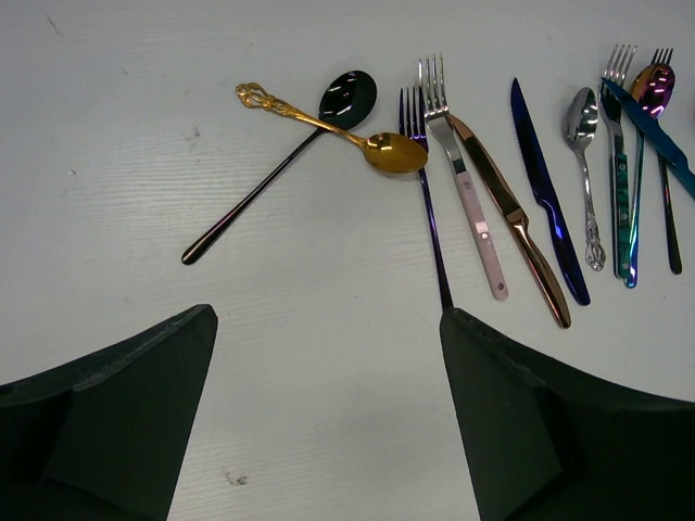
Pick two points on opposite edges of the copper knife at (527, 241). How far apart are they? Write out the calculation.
Actual size ≈ 20.2 cm
Endpoints: (463, 123), (571, 322)
Size in pixels = √((571 - 463)² + (322 - 123)²) = 226 px
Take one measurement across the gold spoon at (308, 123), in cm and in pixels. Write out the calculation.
Actual size ≈ 15.7 cm
Endpoints: (240, 98), (424, 165)
Size in pixels = √((424 - 240)² + (165 - 98)²) = 196 px
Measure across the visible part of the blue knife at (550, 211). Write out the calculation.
Actual size ≈ 20.0 cm
Endpoints: (511, 93), (582, 304)
Size in pixels = √((582 - 511)² + (304 - 93)²) = 223 px
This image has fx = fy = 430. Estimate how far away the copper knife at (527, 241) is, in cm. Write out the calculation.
Distance from the camera = focal length × actual size / size in pixels = 430 × 20.2 / 226 = 38.4 cm
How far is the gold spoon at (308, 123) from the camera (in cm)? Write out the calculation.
Distance from the camera = focal length × actual size / size in pixels = 430 × 15.7 / 196 = 34.4 cm
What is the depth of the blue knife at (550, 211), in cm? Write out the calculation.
Distance from the camera = focal length × actual size / size in pixels = 430 × 20.0 / 223 = 38.6 cm
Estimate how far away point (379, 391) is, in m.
0.348
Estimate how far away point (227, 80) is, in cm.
33.9
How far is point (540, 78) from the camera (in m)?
0.386
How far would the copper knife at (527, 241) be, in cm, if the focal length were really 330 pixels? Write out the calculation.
Distance from the camera = focal length × actual size / size in pixels = 330 × 20.2 / 226 = 29.5 cm
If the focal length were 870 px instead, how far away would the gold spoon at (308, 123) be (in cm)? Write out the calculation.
Distance from the camera = focal length × actual size / size in pixels = 870 × 15.7 / 196 = 69.7 cm
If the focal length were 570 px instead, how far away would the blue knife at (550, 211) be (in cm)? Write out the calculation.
Distance from the camera = focal length × actual size / size in pixels = 570 × 20.0 / 223 = 51.1 cm
